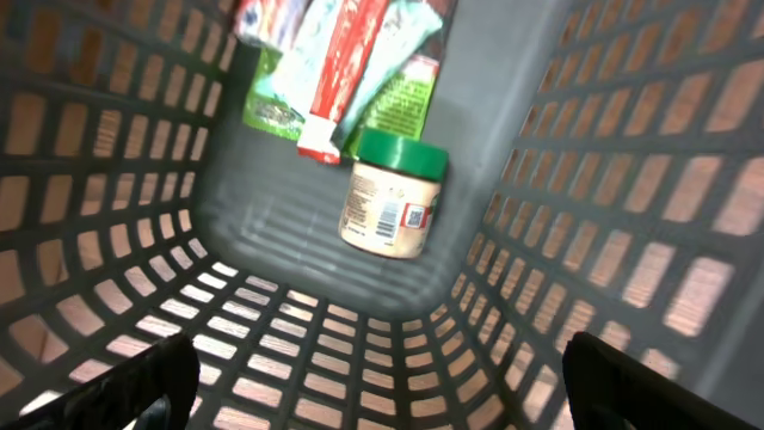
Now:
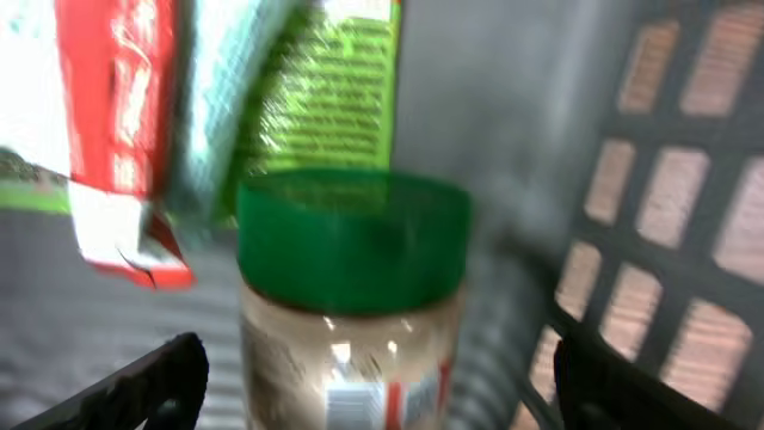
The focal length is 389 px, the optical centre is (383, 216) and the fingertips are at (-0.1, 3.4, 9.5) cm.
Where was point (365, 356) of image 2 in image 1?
[401, 190]
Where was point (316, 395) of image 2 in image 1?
[380, 202]
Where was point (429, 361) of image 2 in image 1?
[422, 200]
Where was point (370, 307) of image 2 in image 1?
[406, 171]
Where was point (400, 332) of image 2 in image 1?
[414, 183]
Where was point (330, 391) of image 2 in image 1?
[385, 201]
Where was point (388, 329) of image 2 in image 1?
[410, 181]
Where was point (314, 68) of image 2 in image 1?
[397, 95]
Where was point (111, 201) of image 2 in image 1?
[325, 122]
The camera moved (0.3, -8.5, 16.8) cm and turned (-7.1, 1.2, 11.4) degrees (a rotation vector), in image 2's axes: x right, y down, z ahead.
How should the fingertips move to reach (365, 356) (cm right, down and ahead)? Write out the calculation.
Same point in image 1: (401, 190)
Lens distortion: small
With the camera's turn undone = (401, 190) rotated by (7.1, -1.2, -11.4) degrees = (383, 139)
Parallax in y = 139 − 356 = -217 px
Pixels from centre = 139 − 216 = -77 px
Depth = (focal length × move down − pixels from centre × move ahead) ÷ parallax = (389 × (-8.5) − (-77) × 16.8) ÷ (-217) = (-3306.5 − (-1293.6)) ÷ (-217) = -2012.9 ÷ (-217) = 9.3 cm
Right of the camera = (x − centre x) × depth ÷ focal length = (365 − 383) × 9.3 ÷ 389 = -0.4 cm
Down from the camera = (y − centre y) × depth ÷ focal length = (356 − 216) × 9.3 ÷ 389 = 3.3 cm
Offset = (right, down, depth) − fingertips = (-0.4, 3.3, 9.3) − (-0.1, 3.4, 9.5) = (-0.3, -0.1, -0.2) cm
Would closing now pinch that exact spot? yes
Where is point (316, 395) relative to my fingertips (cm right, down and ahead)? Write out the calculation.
Same point in image 1: (380, 202)
Lens distortion: small
With the camera's turn undone = (380, 202) rotated by (7.1, -1.2, -11.4) degrees = (364, 155)
Parallax in y = 155 − 395 = -240 px
Pixels from centre = 155 − 216 = -61 px
Depth = (focal length × move down − pixels from centre × move ahead) ÷ parallax = (389 × (-8.5) − (-61) × 16.8) ÷ (-240) = (-3306.5 − (-1024.8)) ÷ (-240) = -2281.7 ÷ (-240) = 9.5 cm
Right of the camera = (x − centre x) × depth ÷ focal length = (316 − 383) × 9.5 ÷ 389 = -1.6 cm
Down from the camera = (y − centre y) × depth ÷ focal length = (395 − 216) × 9.5 ÷ 389 = 4.4 cm
Offset = (right, down, depth) − fingertips = (-1.6, 4.4, 9.5) − (-0.1, 3.4, 9.5) = (-1.5, 1.0, 0.0) cm
Would closing now pinch that exact spot? yes
